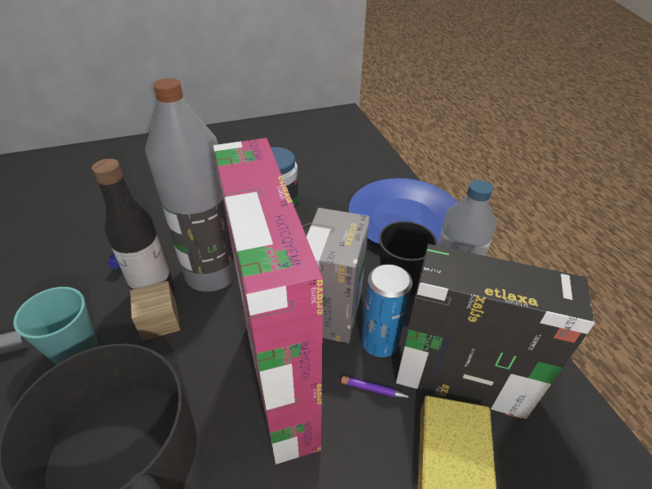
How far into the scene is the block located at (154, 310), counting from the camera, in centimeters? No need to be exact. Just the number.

59

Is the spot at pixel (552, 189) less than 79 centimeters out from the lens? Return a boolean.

False

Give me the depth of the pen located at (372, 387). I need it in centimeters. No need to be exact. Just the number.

56

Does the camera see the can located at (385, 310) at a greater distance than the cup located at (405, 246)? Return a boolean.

False

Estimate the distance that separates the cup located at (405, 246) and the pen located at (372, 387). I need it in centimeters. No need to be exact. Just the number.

23

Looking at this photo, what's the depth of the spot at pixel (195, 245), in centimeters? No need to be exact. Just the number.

62

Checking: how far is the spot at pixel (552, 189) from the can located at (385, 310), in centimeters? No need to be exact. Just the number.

171

